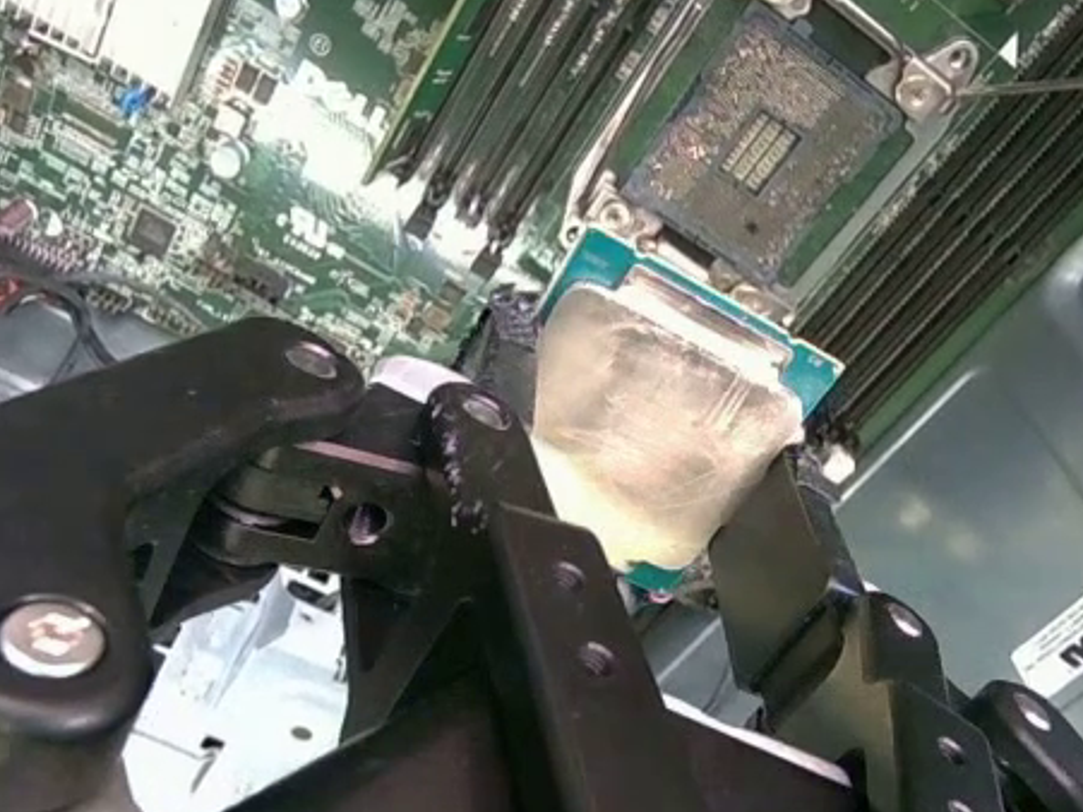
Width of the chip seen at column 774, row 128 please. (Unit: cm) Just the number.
4.9
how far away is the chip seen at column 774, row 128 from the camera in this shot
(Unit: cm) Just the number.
25.0
